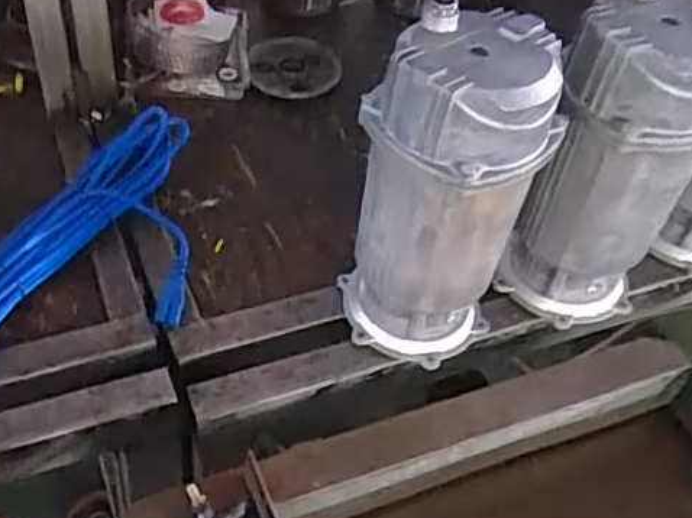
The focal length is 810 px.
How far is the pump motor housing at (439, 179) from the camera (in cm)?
67.1
